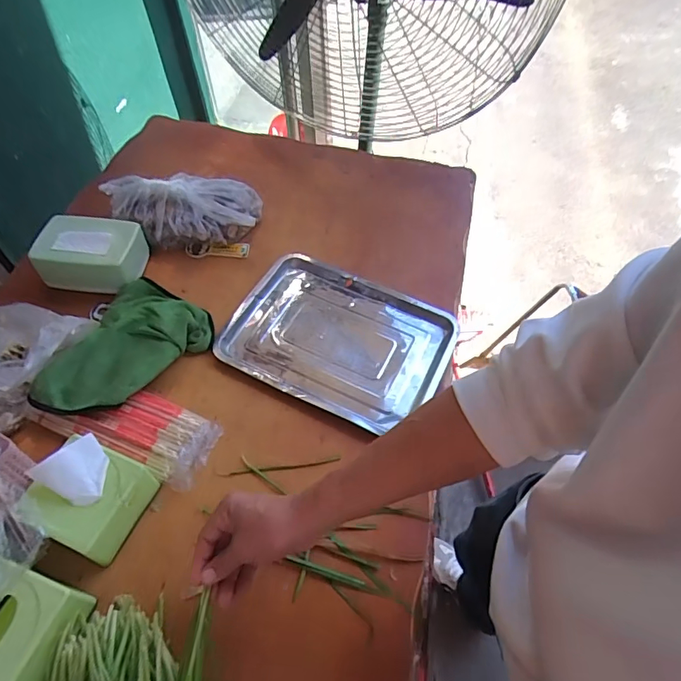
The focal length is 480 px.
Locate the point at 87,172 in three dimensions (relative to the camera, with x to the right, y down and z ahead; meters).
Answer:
(-0.630, -0.419, 1.195)

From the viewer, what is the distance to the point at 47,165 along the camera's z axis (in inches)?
42.41

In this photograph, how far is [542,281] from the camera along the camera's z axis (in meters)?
1.828

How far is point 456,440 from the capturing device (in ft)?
1.486

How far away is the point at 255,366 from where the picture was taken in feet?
2.422

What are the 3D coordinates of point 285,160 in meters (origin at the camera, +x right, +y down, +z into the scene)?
(-0.120, -0.394, 1.050)

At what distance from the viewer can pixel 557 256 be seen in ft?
6.329

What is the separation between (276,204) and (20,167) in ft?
1.807

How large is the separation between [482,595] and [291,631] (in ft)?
2.573

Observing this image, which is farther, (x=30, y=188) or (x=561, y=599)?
(x=30, y=188)

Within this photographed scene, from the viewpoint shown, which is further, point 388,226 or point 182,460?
point 388,226

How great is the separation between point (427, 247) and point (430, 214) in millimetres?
73

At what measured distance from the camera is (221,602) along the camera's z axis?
1.599ft

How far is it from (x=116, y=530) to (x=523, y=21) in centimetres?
99.2

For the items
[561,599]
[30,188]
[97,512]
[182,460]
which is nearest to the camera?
[561,599]

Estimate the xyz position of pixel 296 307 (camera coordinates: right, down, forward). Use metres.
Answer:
(-0.074, -0.055, 0.807)

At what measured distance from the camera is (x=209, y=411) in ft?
2.306

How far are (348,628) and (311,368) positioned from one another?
1.156 ft

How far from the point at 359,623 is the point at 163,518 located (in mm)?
272

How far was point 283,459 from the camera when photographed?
65.8 centimetres

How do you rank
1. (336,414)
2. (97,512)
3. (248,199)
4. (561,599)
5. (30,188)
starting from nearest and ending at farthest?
(561,599), (97,512), (336,414), (248,199), (30,188)

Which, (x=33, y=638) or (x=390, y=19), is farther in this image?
(x=390, y=19)

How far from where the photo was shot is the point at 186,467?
24.71 inches
